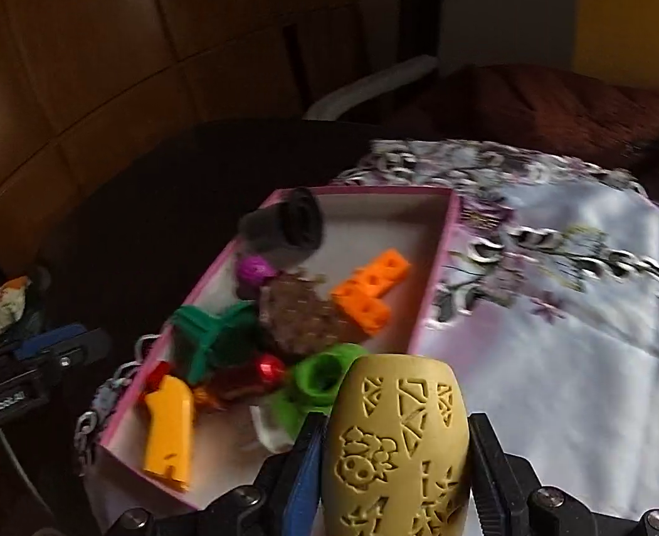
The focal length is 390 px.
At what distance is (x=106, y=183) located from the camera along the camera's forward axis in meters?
0.792

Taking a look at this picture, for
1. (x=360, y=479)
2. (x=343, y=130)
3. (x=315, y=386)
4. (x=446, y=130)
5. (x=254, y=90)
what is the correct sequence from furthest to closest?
(x=254, y=90) > (x=446, y=130) > (x=343, y=130) > (x=315, y=386) > (x=360, y=479)

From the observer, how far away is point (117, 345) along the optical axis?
1.117 ft

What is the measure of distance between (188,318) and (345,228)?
16.6 cm

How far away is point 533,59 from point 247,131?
26.14 inches

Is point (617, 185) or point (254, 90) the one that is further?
point (254, 90)

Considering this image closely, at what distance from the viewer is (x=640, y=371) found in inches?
7.22

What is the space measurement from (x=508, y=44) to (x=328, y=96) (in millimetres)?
457

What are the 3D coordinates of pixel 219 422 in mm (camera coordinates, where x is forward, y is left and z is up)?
(236, 76, -99)

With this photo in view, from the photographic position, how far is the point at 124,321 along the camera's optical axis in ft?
1.200

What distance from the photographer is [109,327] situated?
1.204 feet

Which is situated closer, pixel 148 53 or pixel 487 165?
pixel 487 165

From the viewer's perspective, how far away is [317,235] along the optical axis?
0.346 metres

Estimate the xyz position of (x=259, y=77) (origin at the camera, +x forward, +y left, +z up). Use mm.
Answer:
(1116, 242, 608)

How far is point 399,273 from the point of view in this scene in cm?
27.2

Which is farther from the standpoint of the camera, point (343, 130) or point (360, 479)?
point (343, 130)

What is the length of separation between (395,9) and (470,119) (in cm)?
87.9

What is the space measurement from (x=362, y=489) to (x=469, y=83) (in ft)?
2.674

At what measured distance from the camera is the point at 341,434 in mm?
95

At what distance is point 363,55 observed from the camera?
1370mm

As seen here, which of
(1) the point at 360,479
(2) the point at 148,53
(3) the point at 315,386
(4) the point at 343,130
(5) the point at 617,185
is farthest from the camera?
(2) the point at 148,53

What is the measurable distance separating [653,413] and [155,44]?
3.899 feet

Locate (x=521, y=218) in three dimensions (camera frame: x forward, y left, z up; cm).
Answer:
(32.0, -17.3, 4.9)
